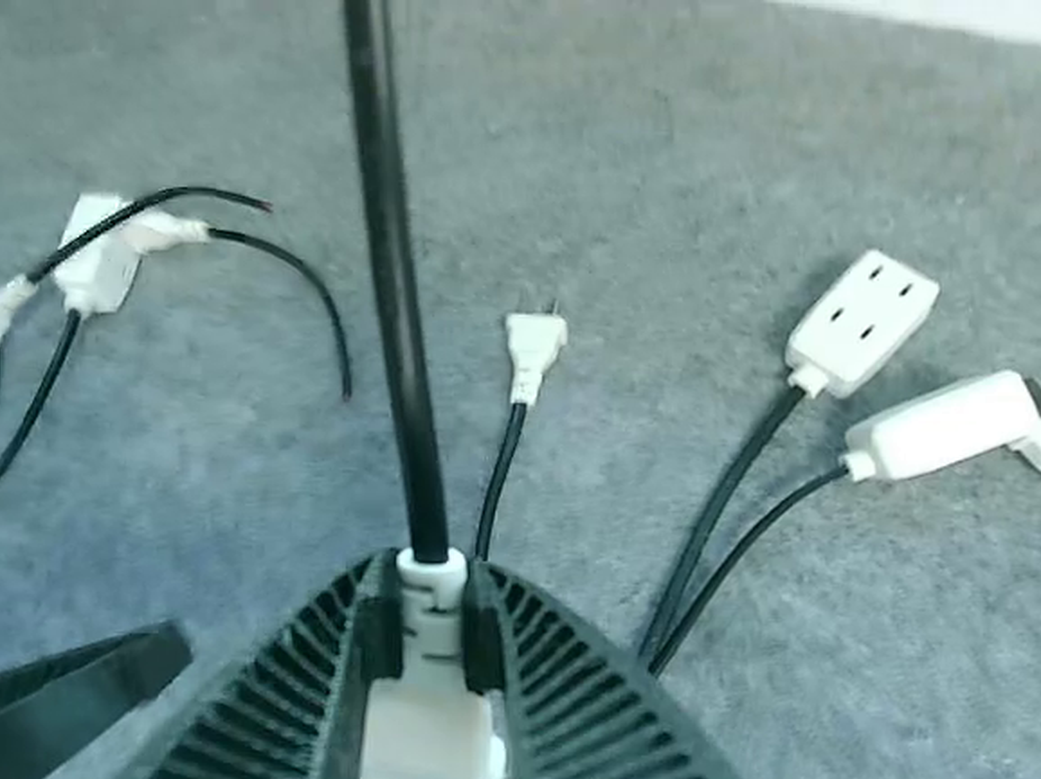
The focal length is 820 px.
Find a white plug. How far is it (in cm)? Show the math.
Pixel: (878, 304)
Edges: (801, 388), (910, 268)
Size in pixels = √((910 − 801)² + (388 − 268)²) = 162 px
True size ≈ 6.2 cm
Depth = focal length × true size ÷ size in pixels = 820 × 6.2 ÷ 162 = 31.4 cm
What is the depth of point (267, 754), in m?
0.087
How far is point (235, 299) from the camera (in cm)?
41.5
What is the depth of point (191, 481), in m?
0.370
